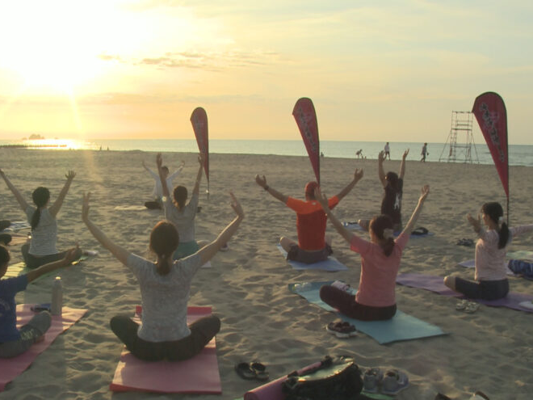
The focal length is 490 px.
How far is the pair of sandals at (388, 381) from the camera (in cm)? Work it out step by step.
Edge pixels: (362, 380), (409, 383)
Actual size ≈ 38.0 cm
Apparent size = √((409 − 362)² + (383 − 380)²) = 47 px
Depth = focal length × actual size ÷ apparent size = 490 × 38.0 ÷ 47 = 396.2 cm
